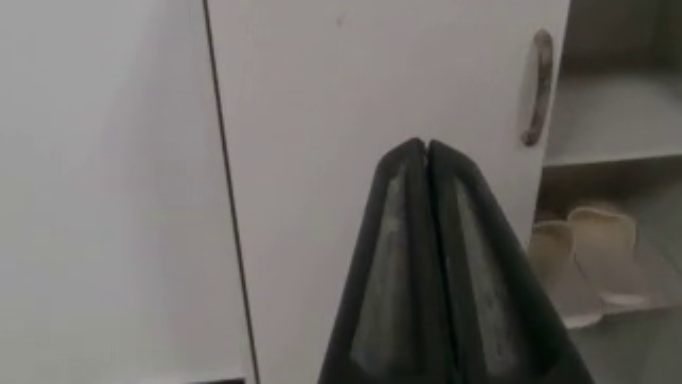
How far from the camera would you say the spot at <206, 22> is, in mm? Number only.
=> 454
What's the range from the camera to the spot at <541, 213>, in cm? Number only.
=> 85.2
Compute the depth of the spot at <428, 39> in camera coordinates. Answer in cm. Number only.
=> 48.9
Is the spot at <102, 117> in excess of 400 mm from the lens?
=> Yes.
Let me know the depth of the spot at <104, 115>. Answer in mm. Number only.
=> 784
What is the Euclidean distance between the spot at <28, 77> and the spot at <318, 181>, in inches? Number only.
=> 15.3
